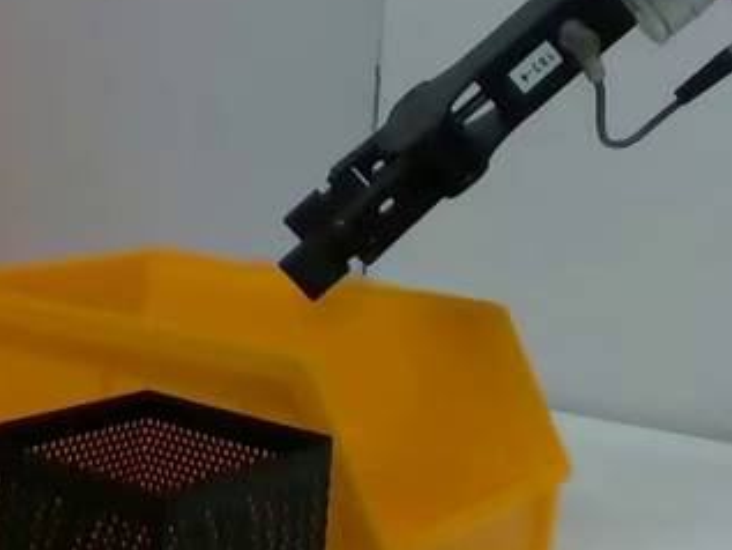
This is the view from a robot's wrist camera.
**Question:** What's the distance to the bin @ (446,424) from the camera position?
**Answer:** About 0.556 m

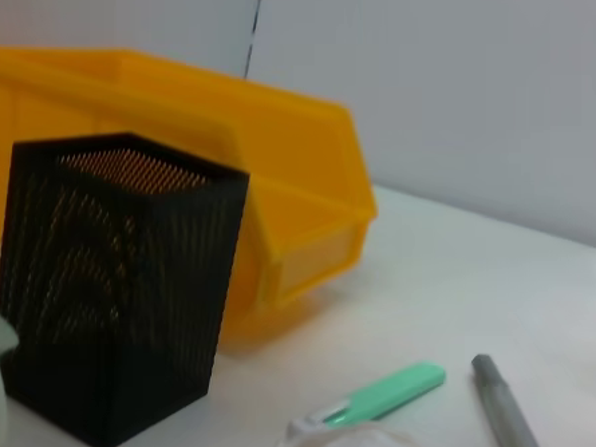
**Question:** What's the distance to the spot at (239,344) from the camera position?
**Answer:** About 0.435 m

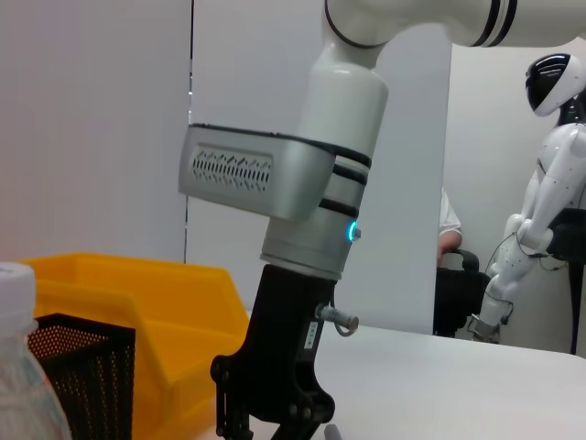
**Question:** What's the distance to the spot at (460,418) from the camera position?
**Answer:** About 0.507 m

